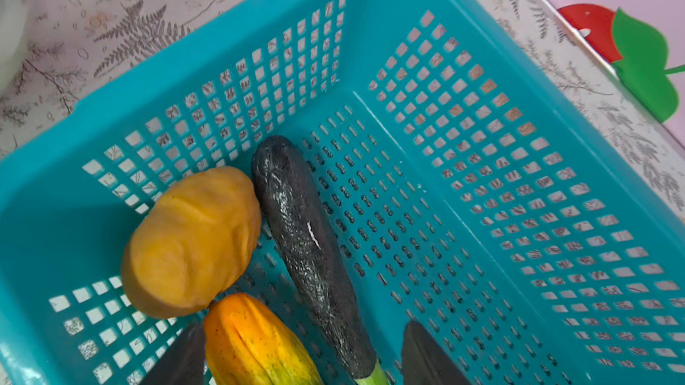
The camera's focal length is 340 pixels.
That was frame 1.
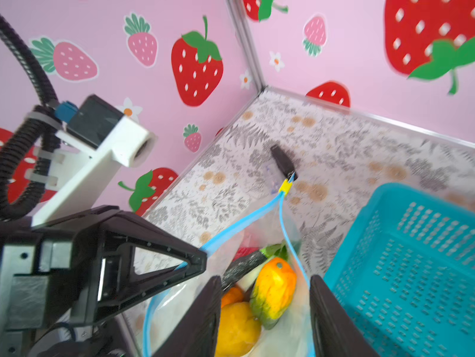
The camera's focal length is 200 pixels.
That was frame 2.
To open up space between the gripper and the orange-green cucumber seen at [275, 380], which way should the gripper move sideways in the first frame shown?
right

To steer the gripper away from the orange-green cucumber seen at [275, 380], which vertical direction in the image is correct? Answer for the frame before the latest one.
up

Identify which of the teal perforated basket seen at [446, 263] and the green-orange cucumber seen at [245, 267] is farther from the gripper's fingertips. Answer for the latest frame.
teal perforated basket

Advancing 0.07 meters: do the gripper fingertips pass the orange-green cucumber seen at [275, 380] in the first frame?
yes

